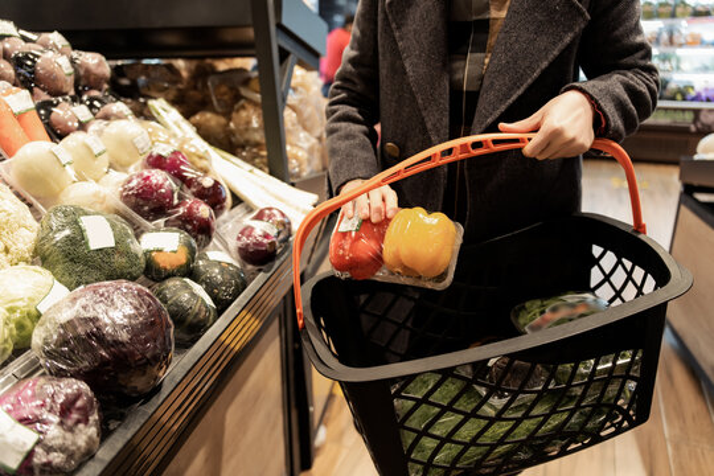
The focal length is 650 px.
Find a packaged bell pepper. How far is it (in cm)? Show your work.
Position in the image: (398, 249)
Edge pixels: (329, 249), (458, 249)
Span in the image = 458 - 329 = 129 px
Real span ≈ 15.9 cm
Depth = focal length · real span / span in the image = 650 · 15.9 / 129 = 80.1 cm
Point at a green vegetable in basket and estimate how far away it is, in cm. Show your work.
Position in the image: (555, 311)
Edge pixels: (512, 320), (604, 300)
Span in the image = √((604 - 512)² + (320 - 300)²) = 94 px
Real span ≈ 12.6 cm
Depth = focal length · real span / span in the image = 650 · 12.6 / 94 = 87.1 cm
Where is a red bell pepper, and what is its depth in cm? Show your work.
Position in the image: (357, 246)
Edge pixels: (349, 275), (366, 220)
Span in the image = √((366 - 349)² + (275 - 220)²) = 58 px
Real span ≈ 7.4 cm
Depth = focal length · real span / span in the image = 650 · 7.4 / 58 = 82.9 cm
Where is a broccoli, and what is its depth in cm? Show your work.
Position in the image: (78, 253)
Edge pixels: (39, 236), (143, 265)
Span in the image = √((143 - 39)² + (265 - 236)²) = 108 px
Real span ≈ 15.0 cm
Depth = focal length · real span / span in the image = 650 · 15.0 / 108 = 90.3 cm
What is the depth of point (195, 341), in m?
0.97
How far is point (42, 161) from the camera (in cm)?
103.7
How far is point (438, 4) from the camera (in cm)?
95.1
